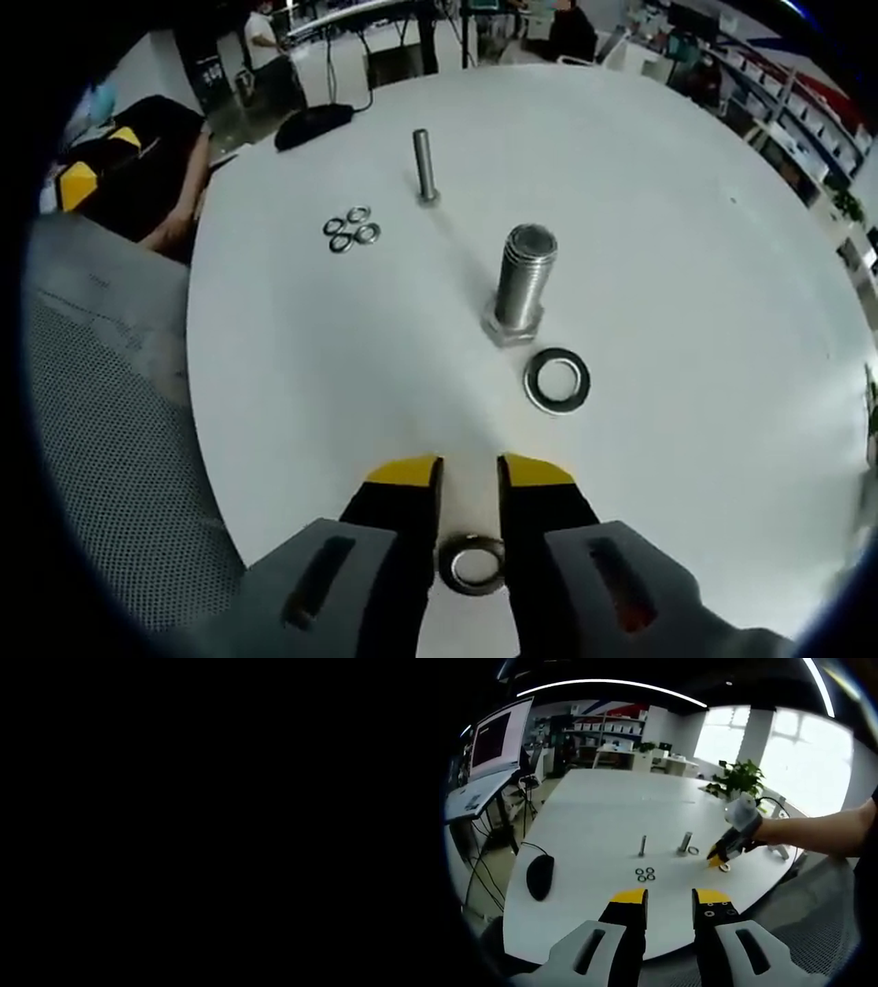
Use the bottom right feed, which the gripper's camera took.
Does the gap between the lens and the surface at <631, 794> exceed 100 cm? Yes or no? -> no
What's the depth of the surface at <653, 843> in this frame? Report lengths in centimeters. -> I'd estimate 41.1 cm.
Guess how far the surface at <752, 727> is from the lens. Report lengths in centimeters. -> Approximately 220.9 cm.
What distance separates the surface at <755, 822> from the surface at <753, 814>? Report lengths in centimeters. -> ~1.8 cm
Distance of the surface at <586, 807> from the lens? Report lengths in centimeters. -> 48.7 cm.
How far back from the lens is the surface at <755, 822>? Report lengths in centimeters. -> I'd estimate 26.6 cm.
